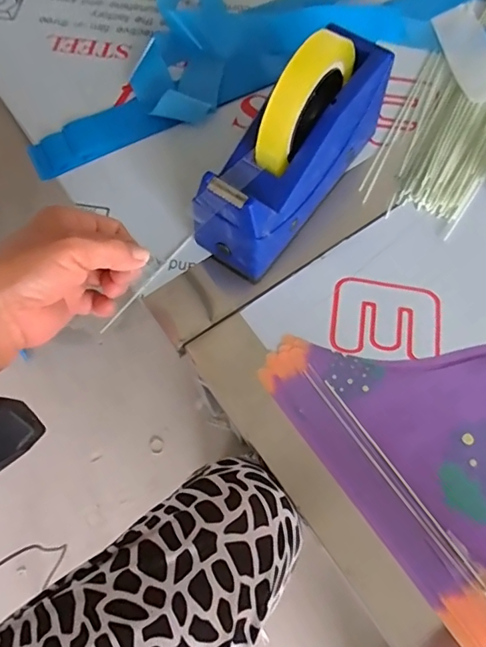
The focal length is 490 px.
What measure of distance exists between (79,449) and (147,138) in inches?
23.49

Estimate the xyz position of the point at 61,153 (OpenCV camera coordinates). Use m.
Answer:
(-0.181, -0.171, 0.491)

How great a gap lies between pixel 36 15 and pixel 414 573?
0.676m

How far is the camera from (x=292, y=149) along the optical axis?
0.389m

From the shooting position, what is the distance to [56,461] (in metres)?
0.865

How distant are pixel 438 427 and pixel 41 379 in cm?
71.2

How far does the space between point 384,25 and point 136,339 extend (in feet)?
2.017

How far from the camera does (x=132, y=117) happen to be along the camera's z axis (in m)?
0.496

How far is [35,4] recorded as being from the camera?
56.4 cm

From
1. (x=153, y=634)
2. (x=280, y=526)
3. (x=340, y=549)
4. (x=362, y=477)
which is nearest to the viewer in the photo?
(x=153, y=634)

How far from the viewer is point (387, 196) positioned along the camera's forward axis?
1.520 ft

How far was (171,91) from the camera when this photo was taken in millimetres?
473

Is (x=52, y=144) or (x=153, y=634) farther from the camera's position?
(x=52, y=144)

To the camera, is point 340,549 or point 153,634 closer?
point 153,634

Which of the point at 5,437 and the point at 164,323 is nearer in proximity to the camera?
the point at 5,437

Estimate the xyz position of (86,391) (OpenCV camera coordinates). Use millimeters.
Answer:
(-284, 124, 891)

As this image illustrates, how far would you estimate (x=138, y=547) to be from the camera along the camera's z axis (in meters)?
0.333

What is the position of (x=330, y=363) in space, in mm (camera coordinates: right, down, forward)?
(73, 34, 408)

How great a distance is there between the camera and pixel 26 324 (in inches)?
11.04

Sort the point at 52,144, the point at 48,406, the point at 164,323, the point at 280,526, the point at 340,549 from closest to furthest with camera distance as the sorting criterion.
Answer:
the point at 280,526
the point at 164,323
the point at 52,144
the point at 340,549
the point at 48,406

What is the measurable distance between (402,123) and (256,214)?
0.778 ft

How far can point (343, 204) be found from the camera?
0.463 m

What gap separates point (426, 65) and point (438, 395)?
1.175 ft
